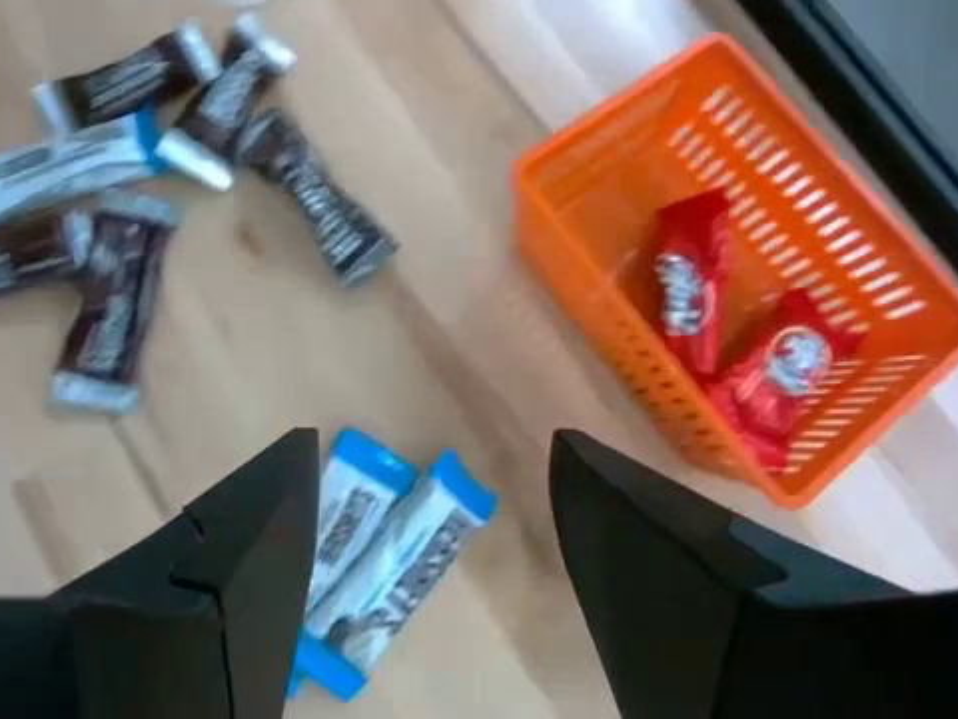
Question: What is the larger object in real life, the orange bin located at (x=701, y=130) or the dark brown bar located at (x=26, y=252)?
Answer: The orange bin

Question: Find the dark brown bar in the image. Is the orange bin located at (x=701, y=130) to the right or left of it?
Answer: Right

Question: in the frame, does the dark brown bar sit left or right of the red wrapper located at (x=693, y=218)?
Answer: Left

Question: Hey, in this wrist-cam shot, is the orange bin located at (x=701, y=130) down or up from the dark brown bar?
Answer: Up

